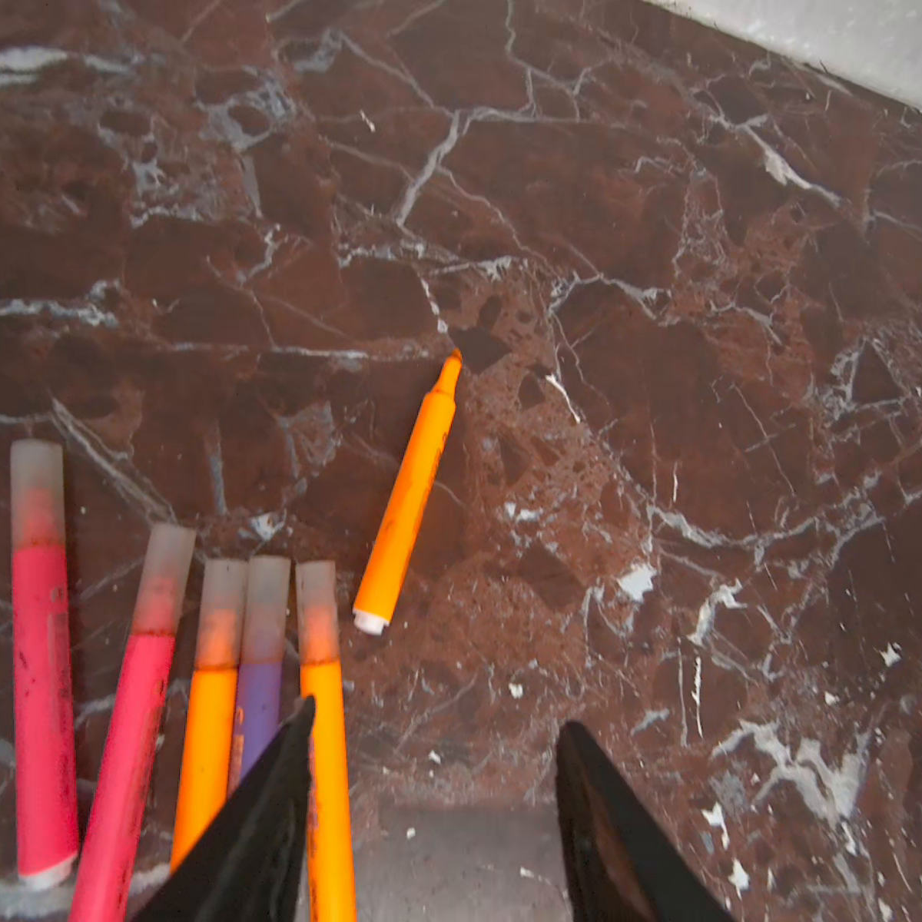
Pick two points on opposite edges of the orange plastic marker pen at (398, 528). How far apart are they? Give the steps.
Physical span: about 12.5 cm
Endpoints: (366, 633), (454, 352)
Span in pixels = sqrt((454 - 366)^2 + (633 - 352)^2) = 294 px
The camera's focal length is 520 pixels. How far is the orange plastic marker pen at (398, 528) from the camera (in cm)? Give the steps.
Depth = focal length * physical span / span in pixels = 520 * 12.5 / 294 = 22.1 cm
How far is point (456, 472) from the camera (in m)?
0.236
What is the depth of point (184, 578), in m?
0.190
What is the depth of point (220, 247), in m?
0.233
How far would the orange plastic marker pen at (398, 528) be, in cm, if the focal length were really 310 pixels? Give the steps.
Depth = focal length * physical span / span in pixels = 310 * 12.5 / 294 = 13.2 cm
